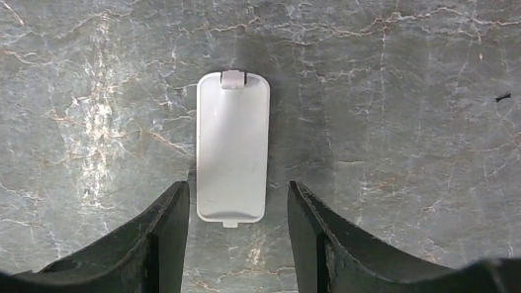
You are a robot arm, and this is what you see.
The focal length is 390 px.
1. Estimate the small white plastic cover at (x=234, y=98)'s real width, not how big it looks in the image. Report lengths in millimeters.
about 28 mm
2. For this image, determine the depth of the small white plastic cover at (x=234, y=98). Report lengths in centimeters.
about 14.7 cm
